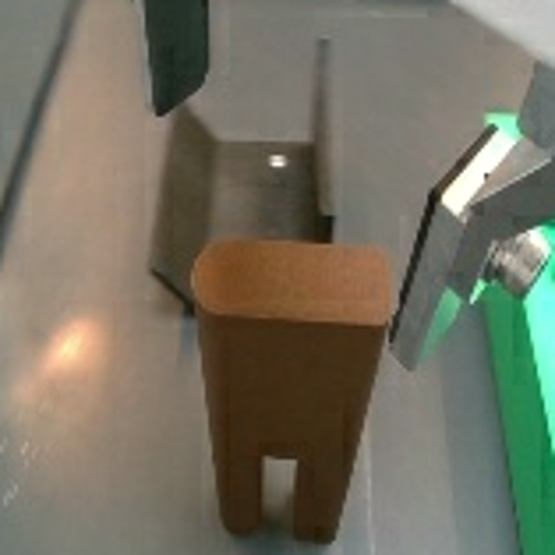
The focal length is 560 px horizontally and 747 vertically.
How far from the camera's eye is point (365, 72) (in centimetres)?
47.3

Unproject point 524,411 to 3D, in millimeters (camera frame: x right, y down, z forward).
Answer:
(130, 53, 295)

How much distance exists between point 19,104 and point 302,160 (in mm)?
220

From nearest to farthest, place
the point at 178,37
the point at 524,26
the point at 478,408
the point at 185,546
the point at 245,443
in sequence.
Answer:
the point at 524,26
the point at 178,37
the point at 245,443
the point at 185,546
the point at 478,408

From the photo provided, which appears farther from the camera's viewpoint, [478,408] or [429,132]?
[429,132]

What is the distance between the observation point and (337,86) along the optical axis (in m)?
0.464

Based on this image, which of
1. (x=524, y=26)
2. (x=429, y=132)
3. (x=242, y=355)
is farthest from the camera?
(x=429, y=132)

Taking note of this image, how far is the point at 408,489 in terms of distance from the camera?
0.993 feet

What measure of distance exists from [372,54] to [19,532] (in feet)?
1.265

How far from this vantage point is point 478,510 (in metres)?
0.298

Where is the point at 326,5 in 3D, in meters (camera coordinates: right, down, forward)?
(0.045, -0.188, 0.519)

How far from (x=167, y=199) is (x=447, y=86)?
0.828ft

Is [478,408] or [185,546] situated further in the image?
[478,408]

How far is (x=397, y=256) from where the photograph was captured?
1.247 feet

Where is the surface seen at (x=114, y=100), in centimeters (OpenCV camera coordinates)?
(-13.3, -10.8, 44.8)

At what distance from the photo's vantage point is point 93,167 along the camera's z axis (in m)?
0.412

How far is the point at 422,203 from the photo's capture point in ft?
1.324

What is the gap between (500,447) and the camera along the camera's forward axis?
1.039ft

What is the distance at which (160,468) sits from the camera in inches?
11.93

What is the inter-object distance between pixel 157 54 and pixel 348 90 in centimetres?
33.0

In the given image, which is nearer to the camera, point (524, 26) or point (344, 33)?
point (524, 26)

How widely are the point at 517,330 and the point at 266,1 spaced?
1.088ft

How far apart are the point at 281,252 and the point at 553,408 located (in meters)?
0.169
